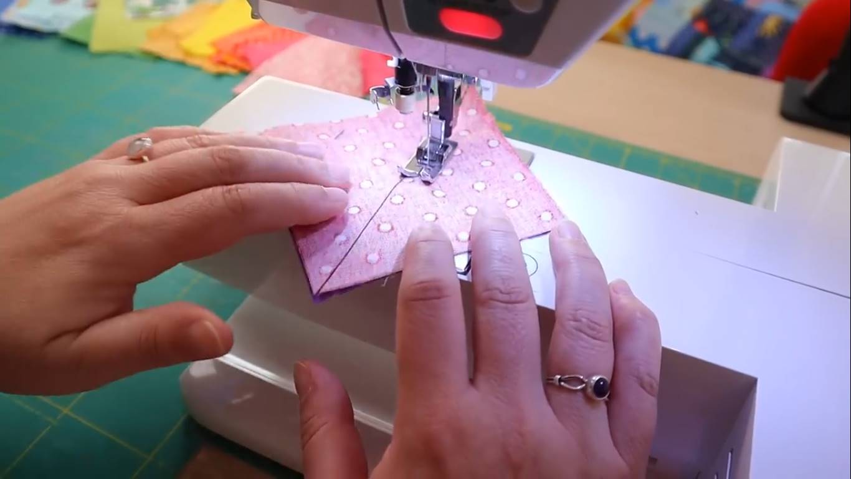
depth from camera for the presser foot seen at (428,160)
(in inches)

13.4

